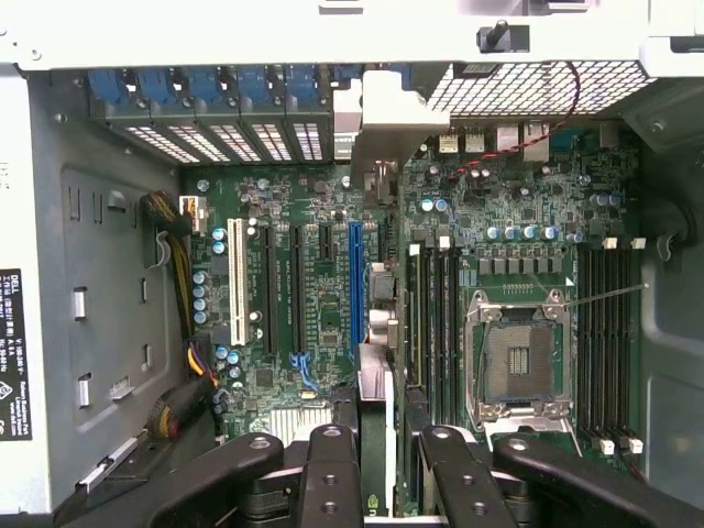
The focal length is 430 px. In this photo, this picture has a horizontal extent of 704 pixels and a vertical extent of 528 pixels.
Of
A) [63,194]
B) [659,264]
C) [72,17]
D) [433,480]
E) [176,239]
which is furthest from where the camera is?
[659,264]

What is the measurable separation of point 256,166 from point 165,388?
0.157 metres

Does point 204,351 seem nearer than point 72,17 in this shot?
No

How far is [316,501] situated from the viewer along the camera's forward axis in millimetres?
75

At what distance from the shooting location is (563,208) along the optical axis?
306 mm

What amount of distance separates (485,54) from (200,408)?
0.817 feet

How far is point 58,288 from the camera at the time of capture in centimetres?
17.1

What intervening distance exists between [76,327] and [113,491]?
72 mm

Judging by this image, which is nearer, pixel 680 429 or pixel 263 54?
pixel 263 54

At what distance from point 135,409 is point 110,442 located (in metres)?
0.027

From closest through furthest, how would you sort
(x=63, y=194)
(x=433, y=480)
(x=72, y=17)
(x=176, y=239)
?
1. (x=433, y=480)
2. (x=72, y=17)
3. (x=63, y=194)
4. (x=176, y=239)

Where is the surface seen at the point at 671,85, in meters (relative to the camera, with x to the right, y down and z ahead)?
(0.160, -0.092, 0.213)

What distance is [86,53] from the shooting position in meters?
0.149

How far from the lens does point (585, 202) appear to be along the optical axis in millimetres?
307

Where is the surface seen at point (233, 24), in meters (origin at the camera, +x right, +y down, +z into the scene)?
(-0.041, -0.085, 0.149)

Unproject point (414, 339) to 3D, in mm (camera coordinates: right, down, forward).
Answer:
(44, 49, 303)

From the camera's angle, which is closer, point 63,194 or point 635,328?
point 63,194

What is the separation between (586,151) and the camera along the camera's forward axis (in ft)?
0.998

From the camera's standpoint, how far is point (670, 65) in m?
0.172

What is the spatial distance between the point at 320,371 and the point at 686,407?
239 mm

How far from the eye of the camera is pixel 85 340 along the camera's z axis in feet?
0.615

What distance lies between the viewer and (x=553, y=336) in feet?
1.009

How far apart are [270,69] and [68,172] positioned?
0.095 meters
